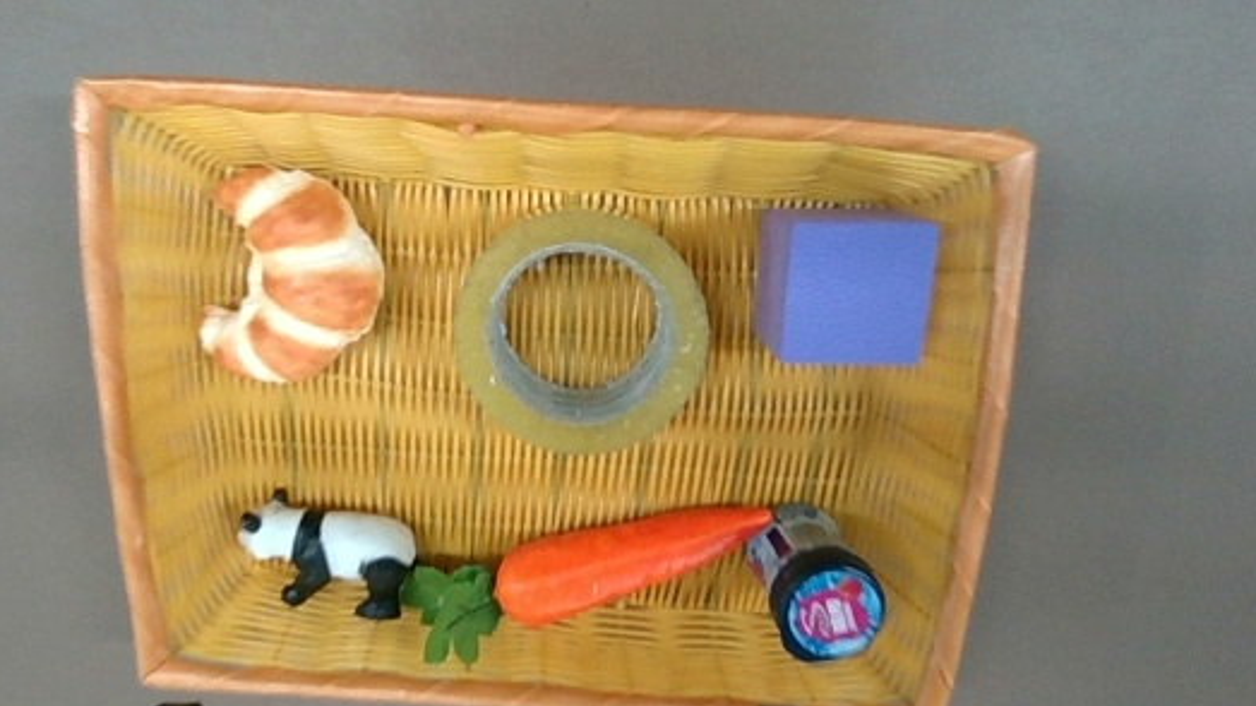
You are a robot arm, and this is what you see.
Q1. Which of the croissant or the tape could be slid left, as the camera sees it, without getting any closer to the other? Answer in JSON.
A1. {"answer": "the croissant"}

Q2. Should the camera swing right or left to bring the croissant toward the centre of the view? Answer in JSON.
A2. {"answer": "left"}

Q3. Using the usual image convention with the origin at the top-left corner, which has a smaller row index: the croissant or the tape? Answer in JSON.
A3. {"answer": "the croissant"}

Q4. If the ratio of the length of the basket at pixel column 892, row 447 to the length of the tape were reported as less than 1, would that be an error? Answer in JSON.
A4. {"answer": "yes"}

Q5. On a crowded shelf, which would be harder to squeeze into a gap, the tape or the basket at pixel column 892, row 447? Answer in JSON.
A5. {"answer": "the basket"}

